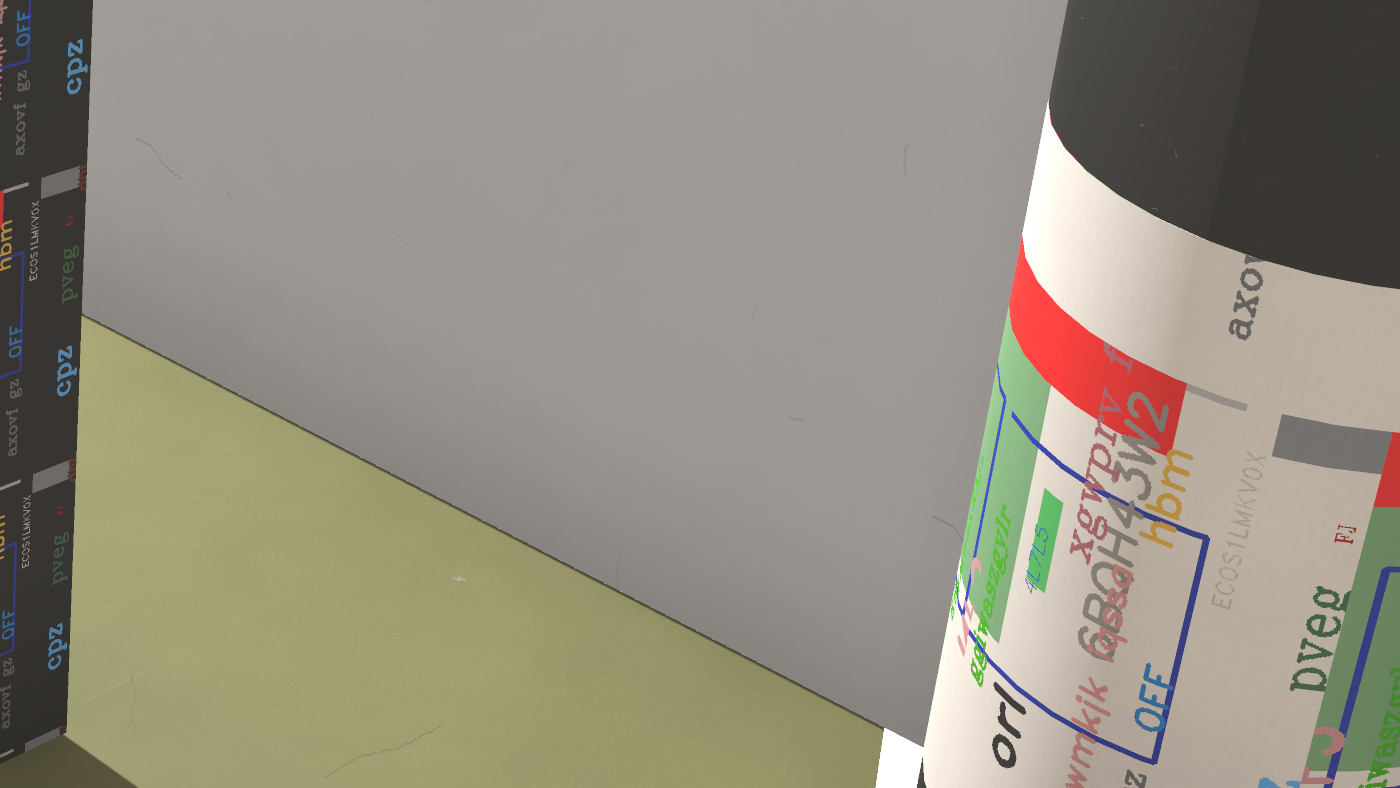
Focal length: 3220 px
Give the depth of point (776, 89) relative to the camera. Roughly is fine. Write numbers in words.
five hundred sixty-three millimetres

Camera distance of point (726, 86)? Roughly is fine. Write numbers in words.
five hundred sixty-nine millimetres

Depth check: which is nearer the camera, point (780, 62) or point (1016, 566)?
point (1016, 566)

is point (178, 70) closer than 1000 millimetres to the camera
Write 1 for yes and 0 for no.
1

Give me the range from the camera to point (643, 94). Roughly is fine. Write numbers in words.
five hundred eighty-two millimetres

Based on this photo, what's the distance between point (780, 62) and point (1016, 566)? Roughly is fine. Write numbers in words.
one hundred twenty-four millimetres

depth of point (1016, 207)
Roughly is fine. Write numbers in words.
five hundred forty-one millimetres

